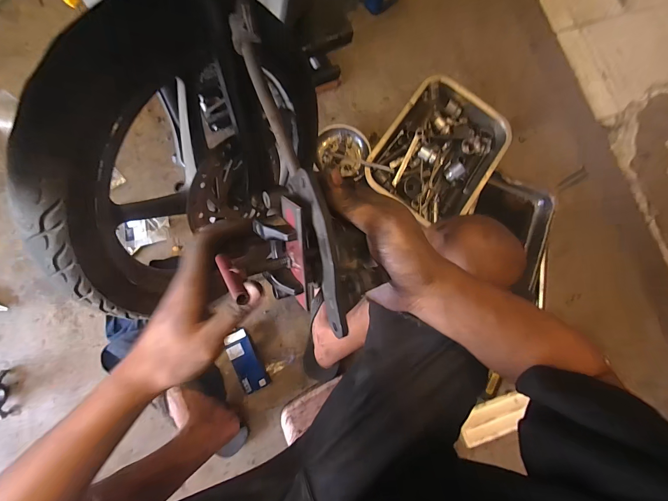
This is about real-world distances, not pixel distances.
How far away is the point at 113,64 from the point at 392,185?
59.7cm

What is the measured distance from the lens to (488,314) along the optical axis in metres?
0.253

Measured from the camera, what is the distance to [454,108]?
31.89 inches

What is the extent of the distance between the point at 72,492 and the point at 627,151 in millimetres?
1501

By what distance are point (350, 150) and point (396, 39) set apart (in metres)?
0.417

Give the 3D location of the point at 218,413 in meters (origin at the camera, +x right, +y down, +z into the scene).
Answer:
(-0.236, 0.333, 0.614)

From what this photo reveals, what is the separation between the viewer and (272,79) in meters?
0.457

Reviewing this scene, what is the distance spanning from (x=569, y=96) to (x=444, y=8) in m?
0.484

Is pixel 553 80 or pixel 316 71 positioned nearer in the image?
pixel 316 71

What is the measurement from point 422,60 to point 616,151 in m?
0.724

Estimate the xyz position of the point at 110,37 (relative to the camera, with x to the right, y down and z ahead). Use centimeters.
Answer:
(-23.8, -22.7, 31.3)

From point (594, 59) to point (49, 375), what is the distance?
1828 millimetres

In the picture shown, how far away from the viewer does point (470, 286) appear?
24.3 cm

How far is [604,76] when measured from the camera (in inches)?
41.70

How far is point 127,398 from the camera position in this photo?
0.231 meters

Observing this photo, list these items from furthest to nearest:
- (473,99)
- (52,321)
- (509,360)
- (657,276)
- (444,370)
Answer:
(657,276) → (473,99) → (52,321) → (444,370) → (509,360)

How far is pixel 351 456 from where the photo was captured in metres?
0.341

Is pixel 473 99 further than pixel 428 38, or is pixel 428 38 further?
pixel 428 38

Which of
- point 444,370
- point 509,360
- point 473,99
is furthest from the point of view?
point 473,99

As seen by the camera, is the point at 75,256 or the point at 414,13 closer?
the point at 75,256

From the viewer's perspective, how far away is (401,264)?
0.207m

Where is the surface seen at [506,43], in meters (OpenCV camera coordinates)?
(0.548, -0.659, 0.964)

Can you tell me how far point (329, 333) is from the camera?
1.947 ft
